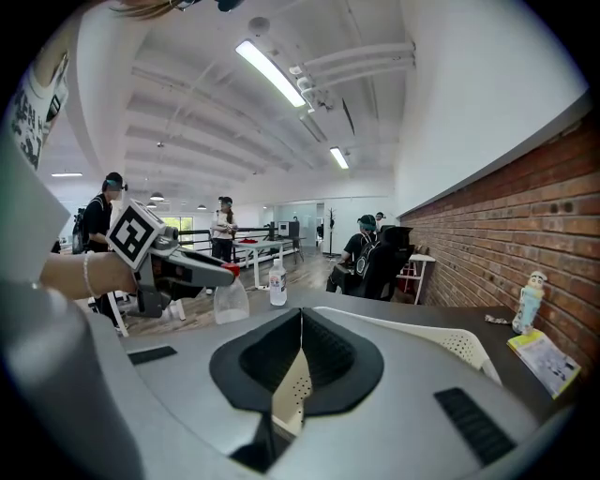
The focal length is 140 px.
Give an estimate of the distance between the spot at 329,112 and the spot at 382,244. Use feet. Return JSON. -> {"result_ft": 6.8}
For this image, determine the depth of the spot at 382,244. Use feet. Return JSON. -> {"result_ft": 3.5}
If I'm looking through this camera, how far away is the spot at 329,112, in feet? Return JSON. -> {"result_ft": 5.6}
